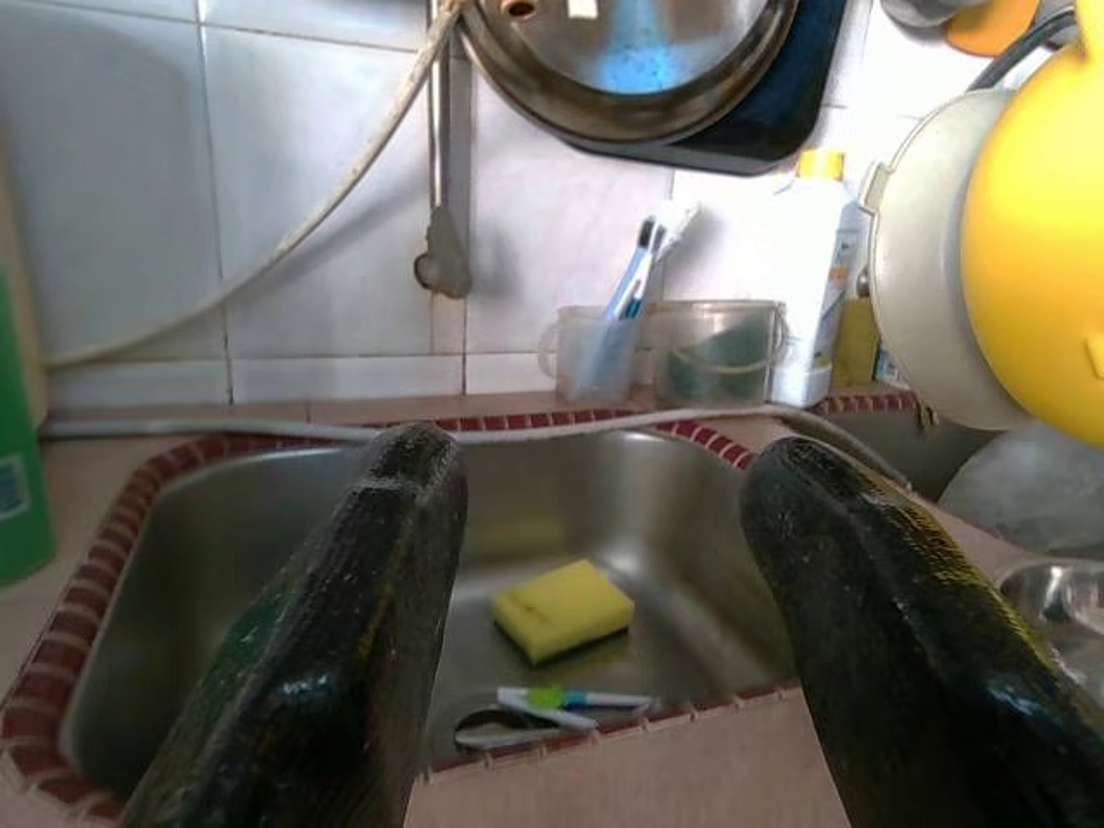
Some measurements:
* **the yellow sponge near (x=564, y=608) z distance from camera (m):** 0.54
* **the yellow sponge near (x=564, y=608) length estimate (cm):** 9
